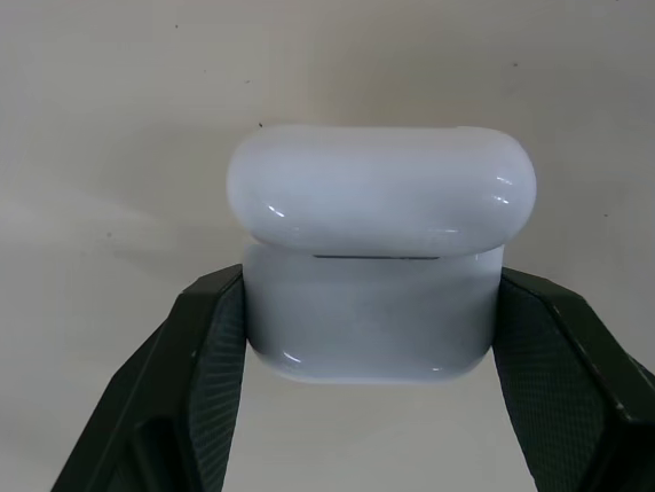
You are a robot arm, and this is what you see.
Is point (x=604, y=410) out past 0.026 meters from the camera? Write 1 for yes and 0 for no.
1
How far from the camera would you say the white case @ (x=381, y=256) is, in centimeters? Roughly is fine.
8
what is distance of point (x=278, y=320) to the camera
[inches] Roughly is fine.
3
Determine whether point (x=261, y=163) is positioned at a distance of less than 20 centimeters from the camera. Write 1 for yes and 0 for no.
1
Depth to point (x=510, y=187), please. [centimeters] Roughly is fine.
7
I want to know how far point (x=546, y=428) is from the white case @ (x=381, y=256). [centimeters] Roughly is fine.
4
